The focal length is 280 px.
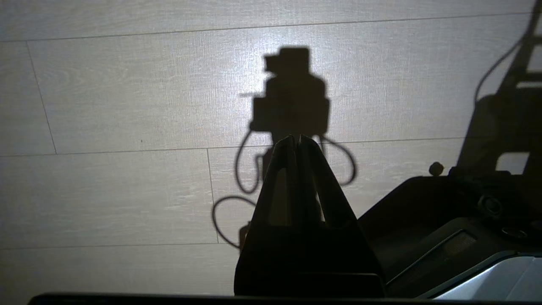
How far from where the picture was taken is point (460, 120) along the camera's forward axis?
47.6 centimetres

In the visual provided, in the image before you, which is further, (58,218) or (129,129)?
(58,218)

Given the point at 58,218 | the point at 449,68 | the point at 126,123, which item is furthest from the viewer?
the point at 58,218

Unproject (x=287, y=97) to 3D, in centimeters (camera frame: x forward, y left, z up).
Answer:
(47.2, -2.5, 9.8)

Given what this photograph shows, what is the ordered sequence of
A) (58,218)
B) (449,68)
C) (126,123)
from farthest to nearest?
(58,218), (126,123), (449,68)

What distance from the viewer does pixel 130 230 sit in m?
0.557

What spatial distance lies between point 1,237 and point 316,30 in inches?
29.64

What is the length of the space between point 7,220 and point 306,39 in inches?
27.18

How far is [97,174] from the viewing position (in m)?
0.523

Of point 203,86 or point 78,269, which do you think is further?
point 78,269

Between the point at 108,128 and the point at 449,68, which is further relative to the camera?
the point at 108,128

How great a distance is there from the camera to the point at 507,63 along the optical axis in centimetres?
44.8

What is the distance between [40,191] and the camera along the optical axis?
0.540 metres

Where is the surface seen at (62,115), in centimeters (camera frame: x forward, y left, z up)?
(49.3, 37.8, 7.2)

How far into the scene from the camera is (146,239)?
0.562 meters

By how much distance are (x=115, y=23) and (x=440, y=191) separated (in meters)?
0.640

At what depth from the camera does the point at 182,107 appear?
482mm

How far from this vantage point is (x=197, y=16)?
44.0 cm

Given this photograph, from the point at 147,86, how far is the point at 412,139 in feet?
1.547

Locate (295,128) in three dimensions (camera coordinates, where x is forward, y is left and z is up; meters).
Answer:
(0.487, -0.041, 0.046)

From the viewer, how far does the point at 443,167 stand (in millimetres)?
502

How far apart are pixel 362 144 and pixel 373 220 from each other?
0.514 ft

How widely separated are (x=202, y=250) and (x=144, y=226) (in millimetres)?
126
